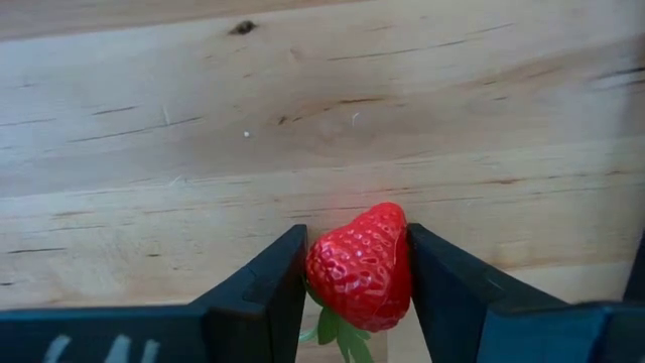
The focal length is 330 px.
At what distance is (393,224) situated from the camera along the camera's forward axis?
0.317 ft

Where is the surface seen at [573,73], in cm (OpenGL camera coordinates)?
(6.7, 3.0, -8.8)

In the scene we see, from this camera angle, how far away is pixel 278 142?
0.09 metres

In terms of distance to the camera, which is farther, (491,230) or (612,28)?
(491,230)

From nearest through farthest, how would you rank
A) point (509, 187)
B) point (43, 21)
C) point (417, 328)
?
point (43, 21) → point (509, 187) → point (417, 328)

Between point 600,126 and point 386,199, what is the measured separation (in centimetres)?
6.5

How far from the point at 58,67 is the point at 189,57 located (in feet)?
0.11

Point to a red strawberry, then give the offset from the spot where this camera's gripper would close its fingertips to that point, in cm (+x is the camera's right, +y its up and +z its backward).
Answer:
(360, 266), offset (-0.1, -0.4, 2.2)

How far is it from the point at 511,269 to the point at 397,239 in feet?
0.17

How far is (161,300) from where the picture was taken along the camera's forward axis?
116mm

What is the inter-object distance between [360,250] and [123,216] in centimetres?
7.5

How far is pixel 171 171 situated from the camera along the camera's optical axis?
3.82 inches

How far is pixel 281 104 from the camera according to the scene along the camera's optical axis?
9.0 centimetres

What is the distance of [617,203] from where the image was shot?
0.10 metres

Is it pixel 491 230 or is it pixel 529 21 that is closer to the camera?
pixel 529 21

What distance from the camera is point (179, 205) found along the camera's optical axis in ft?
0.33

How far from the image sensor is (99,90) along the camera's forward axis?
0.09 m

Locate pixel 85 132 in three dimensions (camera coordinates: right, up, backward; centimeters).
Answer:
(-6.8, 1.4, -9.2)
